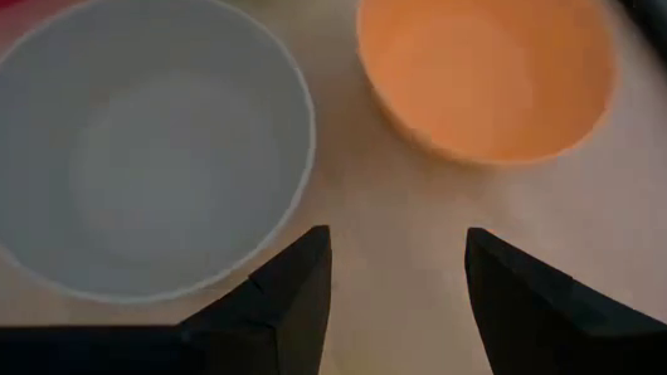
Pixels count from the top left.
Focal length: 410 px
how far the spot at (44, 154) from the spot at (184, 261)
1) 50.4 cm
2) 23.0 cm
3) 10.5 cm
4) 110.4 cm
3
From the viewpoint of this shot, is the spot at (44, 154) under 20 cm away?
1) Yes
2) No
2
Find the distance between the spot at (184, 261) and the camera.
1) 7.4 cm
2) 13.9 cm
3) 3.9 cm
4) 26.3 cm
4
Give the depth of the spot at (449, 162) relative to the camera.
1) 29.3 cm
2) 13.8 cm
1
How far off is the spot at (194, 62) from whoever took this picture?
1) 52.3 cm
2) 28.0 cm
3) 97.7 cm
2
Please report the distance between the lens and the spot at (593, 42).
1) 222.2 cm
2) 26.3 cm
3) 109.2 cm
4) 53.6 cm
2
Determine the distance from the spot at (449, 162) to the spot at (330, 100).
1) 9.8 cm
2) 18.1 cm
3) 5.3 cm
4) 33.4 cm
1
